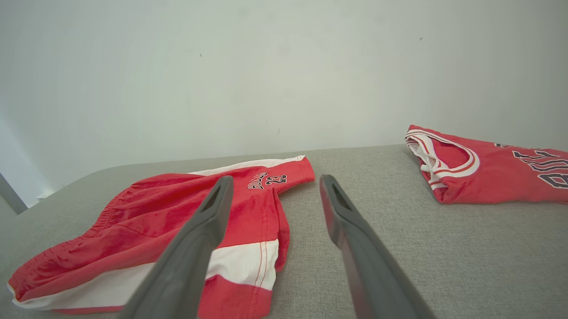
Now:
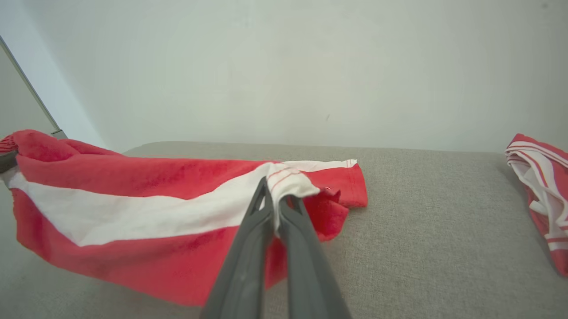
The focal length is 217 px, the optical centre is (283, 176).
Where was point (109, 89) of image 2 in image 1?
[54, 117]
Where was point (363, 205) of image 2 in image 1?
[311, 180]
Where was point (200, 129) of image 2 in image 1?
[157, 150]
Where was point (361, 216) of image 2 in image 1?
[311, 191]
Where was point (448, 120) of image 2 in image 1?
[370, 125]
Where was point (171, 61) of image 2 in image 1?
[126, 87]
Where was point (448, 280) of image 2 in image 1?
[370, 217]
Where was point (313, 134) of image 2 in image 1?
[267, 146]
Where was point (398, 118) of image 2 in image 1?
[334, 126]
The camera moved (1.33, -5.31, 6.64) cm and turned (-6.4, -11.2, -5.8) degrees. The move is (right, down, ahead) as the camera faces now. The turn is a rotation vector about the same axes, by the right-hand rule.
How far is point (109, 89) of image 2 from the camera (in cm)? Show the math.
Match in image 1: (54, 117)
Lens distortion: too large to triangulate
Depth ≈ 82.6 cm
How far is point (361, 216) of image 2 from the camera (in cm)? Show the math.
Match in image 1: (311, 191)
Lens distortion: small
Corrected for the turn = (311, 191) rotated by (6.4, 11.2, 5.8) degrees = (355, 172)
Parallax in y = 172 - 216 = -44 px
Pixels from centre = 172 - 176 = -4 px
Depth = (focal length × move down - pixels from centre × move ahead) / parallax = (217 × (-5.31) - (-4) × 6.64) / (-44) = (-1152.27 - (-26.56)) / (-44) = -1125.71 / (-44) = 25.6 cm
